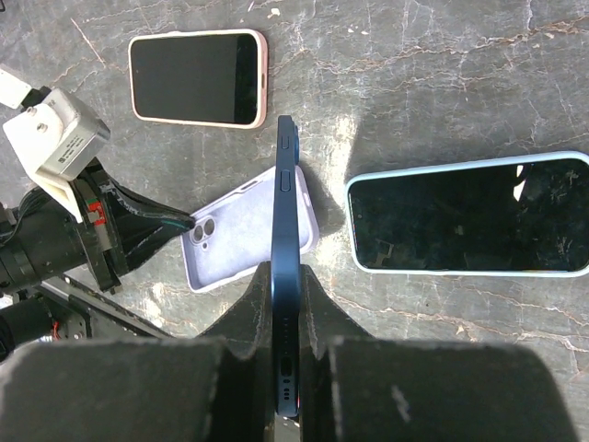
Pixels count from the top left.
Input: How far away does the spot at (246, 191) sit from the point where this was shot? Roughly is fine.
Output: 327 mm
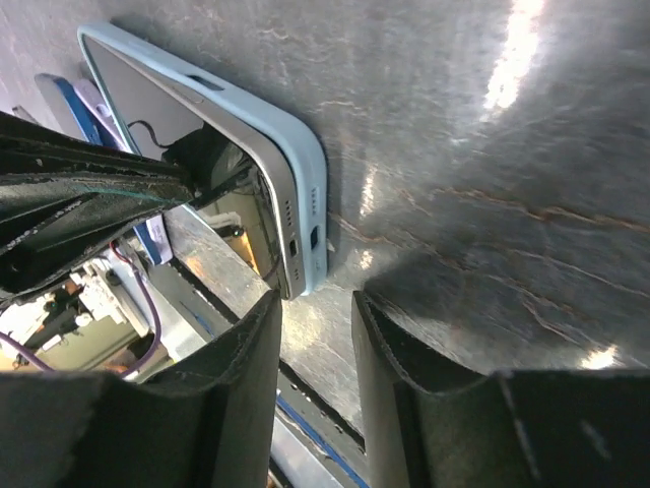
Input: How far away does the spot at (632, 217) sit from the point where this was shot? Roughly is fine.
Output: 68 mm
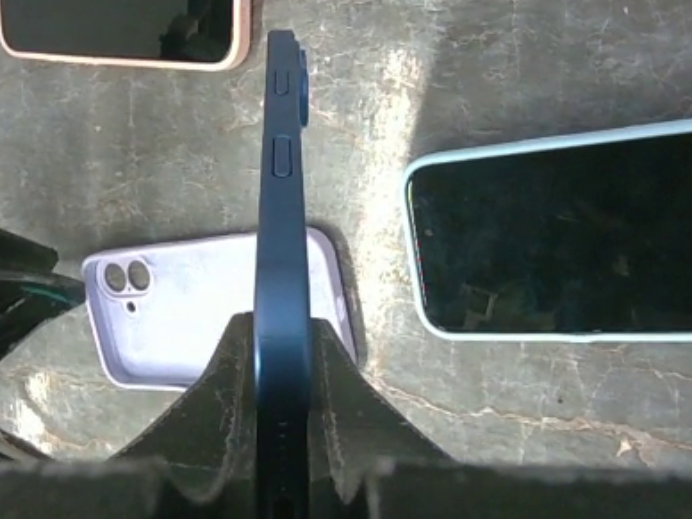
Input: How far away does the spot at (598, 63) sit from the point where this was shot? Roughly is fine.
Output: 249 mm
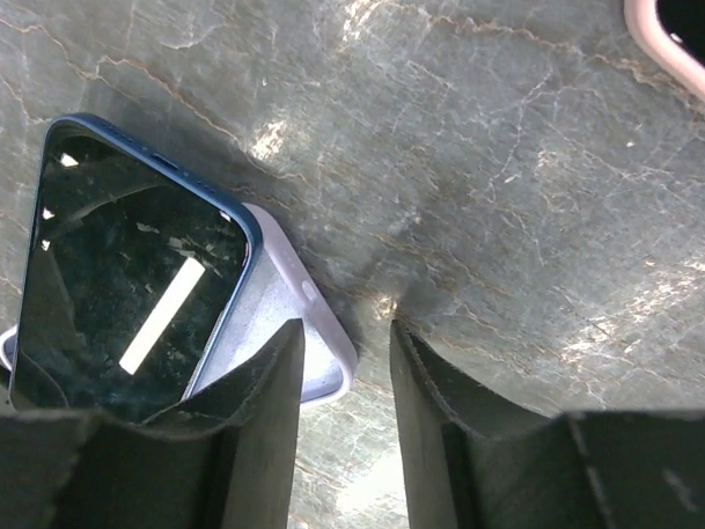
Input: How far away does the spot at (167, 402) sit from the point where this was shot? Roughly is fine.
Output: 166 mm
